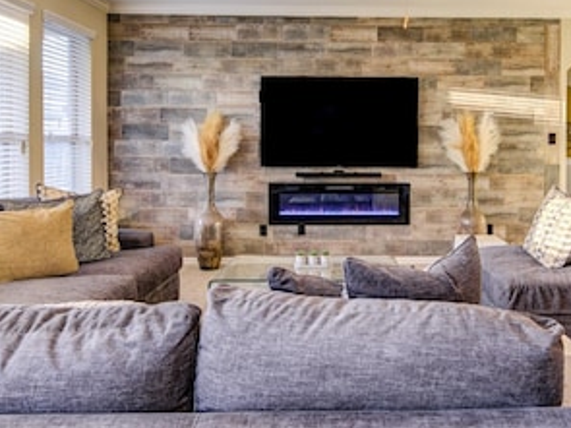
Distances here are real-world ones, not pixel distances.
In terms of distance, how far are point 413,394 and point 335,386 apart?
154 mm

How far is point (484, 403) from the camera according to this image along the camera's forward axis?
117 cm

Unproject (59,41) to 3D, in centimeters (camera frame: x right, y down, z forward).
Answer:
(-193, -150, 512)

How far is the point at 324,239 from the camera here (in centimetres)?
596

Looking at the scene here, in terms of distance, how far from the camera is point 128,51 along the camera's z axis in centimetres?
597

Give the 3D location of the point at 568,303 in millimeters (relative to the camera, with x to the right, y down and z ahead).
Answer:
(1621, 507, 3221)

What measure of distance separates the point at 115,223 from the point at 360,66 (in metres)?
2.95

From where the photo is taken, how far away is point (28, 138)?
180 inches

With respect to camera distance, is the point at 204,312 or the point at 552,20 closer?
the point at 204,312

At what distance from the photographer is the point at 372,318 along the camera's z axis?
125 centimetres

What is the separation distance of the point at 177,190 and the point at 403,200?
2322mm

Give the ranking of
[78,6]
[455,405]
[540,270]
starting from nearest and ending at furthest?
1. [455,405]
2. [540,270]
3. [78,6]

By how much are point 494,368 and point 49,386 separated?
0.87 metres

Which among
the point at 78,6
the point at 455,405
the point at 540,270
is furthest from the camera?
the point at 78,6

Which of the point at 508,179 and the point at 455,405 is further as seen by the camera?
the point at 508,179

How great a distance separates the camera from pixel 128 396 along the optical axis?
1232 mm

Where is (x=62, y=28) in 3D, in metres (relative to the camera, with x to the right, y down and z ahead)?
(-1.87, -1.60, 5.04)

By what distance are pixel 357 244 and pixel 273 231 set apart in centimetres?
86

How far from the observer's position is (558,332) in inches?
47.2

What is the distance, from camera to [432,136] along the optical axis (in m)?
5.75

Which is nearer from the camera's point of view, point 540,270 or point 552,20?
point 540,270

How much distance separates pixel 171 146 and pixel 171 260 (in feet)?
7.08

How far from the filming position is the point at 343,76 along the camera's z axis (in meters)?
5.73
